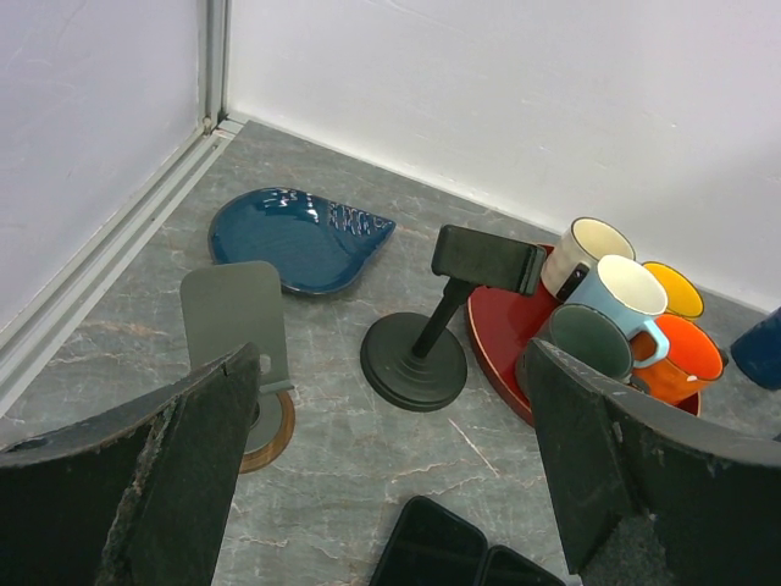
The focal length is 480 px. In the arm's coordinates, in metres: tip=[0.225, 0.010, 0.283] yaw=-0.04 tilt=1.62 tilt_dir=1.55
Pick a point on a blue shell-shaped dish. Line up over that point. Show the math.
Blue shell-shaped dish: at (319, 241)
Where the gripper would land: (280, 568)
Offset right in the picture ≈ -0.012 m (as if seen from straight overhead; perspective puts the point's pixel right of the landing spot)
Offset up in the picture ≈ 0.332 m
Picture right, in the arm's axes = (cos(yaw), sin(yaw)) = (cos(-0.04), sin(-0.04)) = (0.999, -0.040)
Picture up, in the arm's axes = (-sin(yaw), cos(yaw)) = (0.040, 0.999)
Move = offset right × picture right + offset up × picture up = -0.012 × (0.999, -0.040) + 0.332 × (0.040, 0.999) = (0.001, 0.332) m
New position = tip + move = (0.225, 0.010) + (0.001, 0.332) = (0.226, 0.342) m
Distance to move = √(0.001² + 0.332²) = 0.332 m
Lined up to begin with (within 0.02 m)? 0.332 ≥ 0.02, so no
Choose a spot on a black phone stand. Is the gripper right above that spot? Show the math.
Black phone stand: at (413, 359)
Where the gripper would land: (280, 568)
Offset right in the picture ≈ 0.098 m
Offset up in the picture ≈ 0.188 m
Picture right, in the arm's axes = (cos(yaw), sin(yaw)) = (cos(-0.04), sin(-0.04)) = (0.999, -0.040)
Picture up, in the arm's axes = (-sin(yaw), cos(yaw)) = (0.040, 0.999)
Move = offset right × picture right + offset up × picture up = 0.098 × (0.999, -0.040) + 0.188 × (0.040, 0.999) = (0.105, 0.184) m
New position = tip + move = (0.225, 0.010) + (0.105, 0.184) = (0.330, 0.194) m
Distance to move = √(0.105² + 0.184²) = 0.212 m
Lined up (within 0.02 m)? 0.212 ≥ 0.02, so no
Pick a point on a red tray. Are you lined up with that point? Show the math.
Red tray: at (503, 318)
Where the gripper would land: (280, 568)
Offset right in the picture ≈ 0.218 m
Offset up in the picture ≈ 0.281 m
Picture right, in the arm's axes = (cos(yaw), sin(yaw)) = (cos(-0.04), sin(-0.04)) = (0.999, -0.040)
Picture up, in the arm's axes = (-sin(yaw), cos(yaw)) = (0.040, 0.999)
Move = offset right × picture right + offset up × picture up = 0.218 × (0.999, -0.040) + 0.281 × (0.040, 0.999) = (0.229, 0.272) m
New position = tip + move = (0.225, 0.010) + (0.229, 0.272) = (0.454, 0.282) m
Distance to move = √(0.229² + 0.272²) = 0.356 m
Lined up (within 0.02 m)? 0.356 ≥ 0.02, so no
